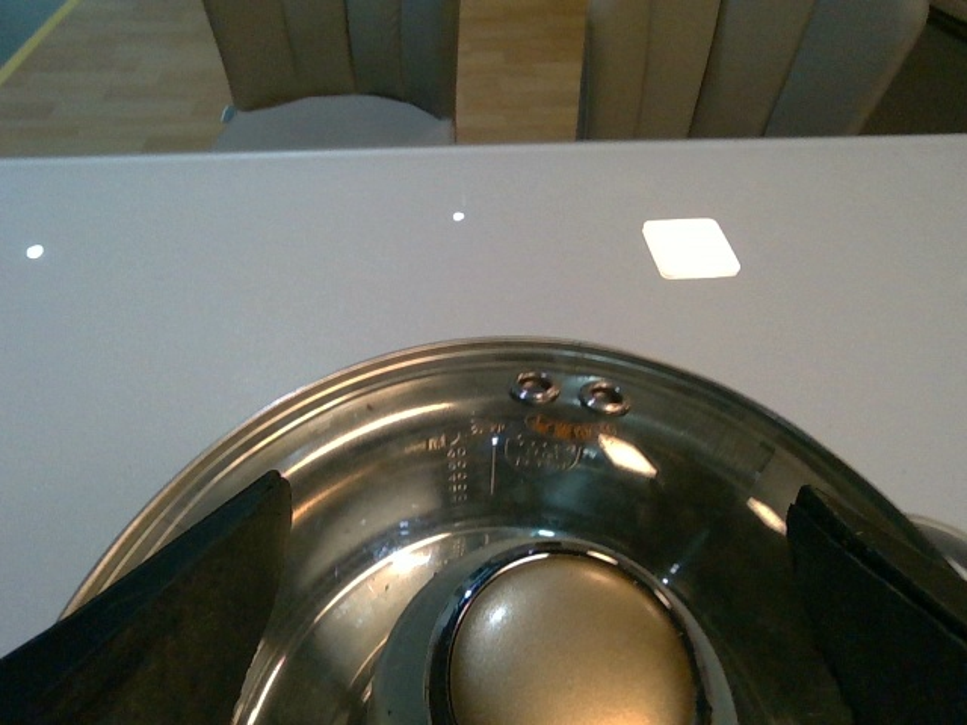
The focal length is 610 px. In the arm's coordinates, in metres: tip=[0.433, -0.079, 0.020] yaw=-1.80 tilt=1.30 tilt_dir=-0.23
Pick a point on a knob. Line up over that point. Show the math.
Knob: pixel (567, 648)
Going straight down, the gripper lands at: (531, 519)
Error right in the picture: about 0.004 m
Error up in the picture: about -0.023 m
Picture right, in the arm's axes = (cos(yaw), sin(yaw)) = (cos(-1.80), sin(-1.80)) = (-0.227, -0.974)
Picture up, in the arm's axes = (-sin(yaw), cos(yaw)) = (0.974, -0.227)
Move = error right * picture right + error up * picture up = 0.004 * (-0.227, -0.974) + (-0.023) * (0.974, -0.227) = (-0.023, 0.001) m
New position = tip + move = (0.433, -0.079) + (-0.023, 0.001) = (0.410, -0.078) m
Length of the move = sqrt((-0.023)^2 + 0.001^2) = 0.023 m
Lined up before the move (within 0.02 m)? 0.023 >= 0.02, so no
